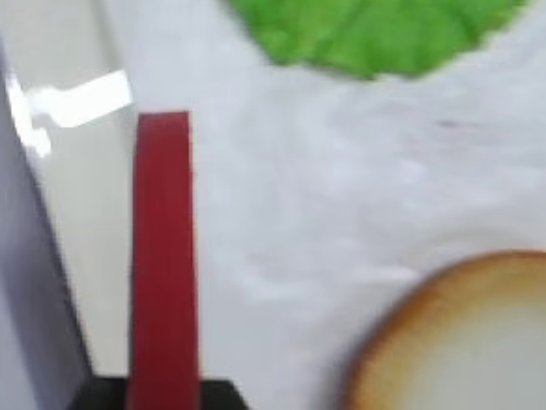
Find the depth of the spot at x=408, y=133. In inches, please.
11.6 inches

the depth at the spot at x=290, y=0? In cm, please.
28.2 centimetres

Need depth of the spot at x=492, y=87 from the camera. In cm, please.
29.8 centimetres

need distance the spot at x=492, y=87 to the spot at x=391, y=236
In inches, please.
2.2 inches

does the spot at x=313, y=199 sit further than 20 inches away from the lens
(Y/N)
N

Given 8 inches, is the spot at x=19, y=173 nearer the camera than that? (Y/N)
N

